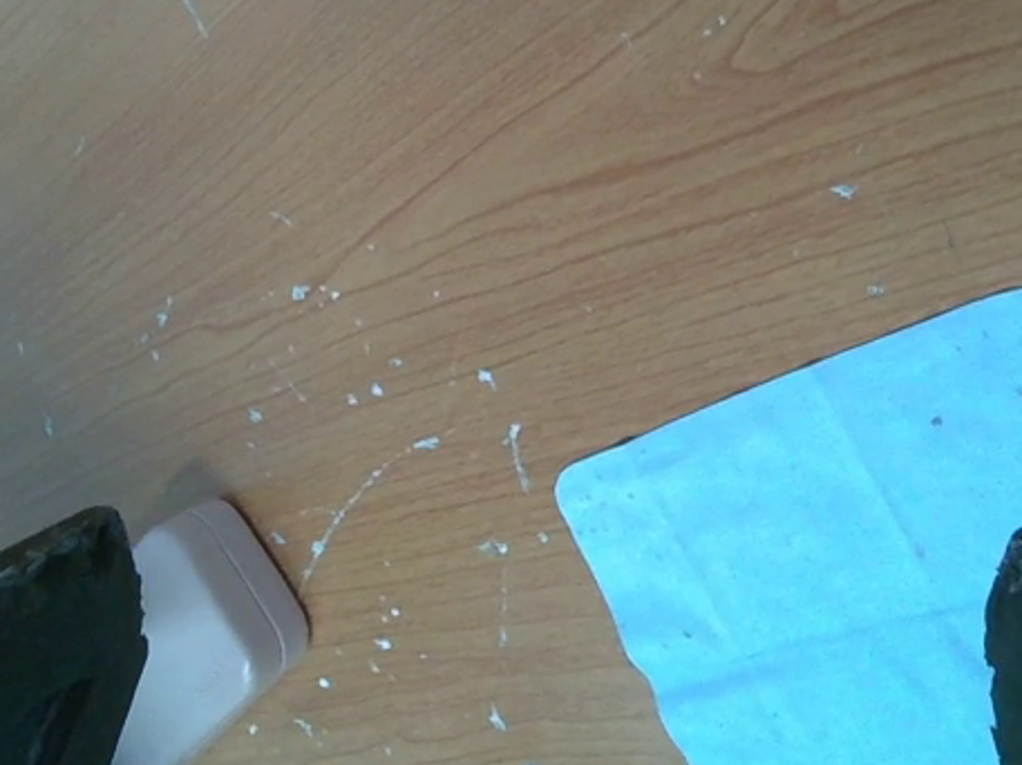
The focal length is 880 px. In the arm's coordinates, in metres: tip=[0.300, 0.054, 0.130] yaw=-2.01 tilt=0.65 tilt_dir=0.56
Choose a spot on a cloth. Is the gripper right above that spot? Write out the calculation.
Cloth: pixel (913, 549)
Going straight down, the gripper lands at: (861, 328)
Gap right in the image ~ 0.013 m
Gap up in the image ~ -0.049 m
Image right, in the arm's axes = (cos(yaw), sin(yaw)) = (cos(-2.01), sin(-2.01)) = (-0.425, -0.905)
Image up, in the arm's axes = (-sin(yaw), cos(yaw)) = (0.905, -0.425)
Move = gap right * image right + gap up * image up = 0.013 * (-0.425, -0.905) + (-0.049) * (0.905, -0.425) = (-0.050, 0.009) m
New position = tip + move = (0.300, 0.054) + (-0.050, 0.009) = (0.250, 0.063) m
Length of the move = sqrt((-0.050)**2 + 0.009**2) = 0.051 m
Lined up (within 0.02 m)? 0.051 >= 0.02, so no
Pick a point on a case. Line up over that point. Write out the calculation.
Case: pixel (209, 638)
Going straight down, the gripper lands at: (861, 328)
Gap right in the image ~ -0.208 m
Gap up in the image ~ -0.130 m
Image right, in the arm's axes = (cos(yaw), sin(yaw)) = (cos(-2.01), sin(-2.01)) = (-0.425, -0.905)
Image up, in the arm's axes = (-sin(yaw), cos(yaw)) = (0.905, -0.425)
Move = gap right * image right + gap up * image up = -0.208 * (-0.425, -0.905) + (-0.130) * (0.905, -0.425) = (-0.029, 0.243) m
New position = tip + move = (0.300, 0.054) + (-0.029, 0.243) = (0.271, 0.297) m
Length of the move = sqrt((-0.029)**2 + 0.243**2) = 0.245 m
Lined up to begin with (within 0.02 m)? 0.245 >= 0.02, so no
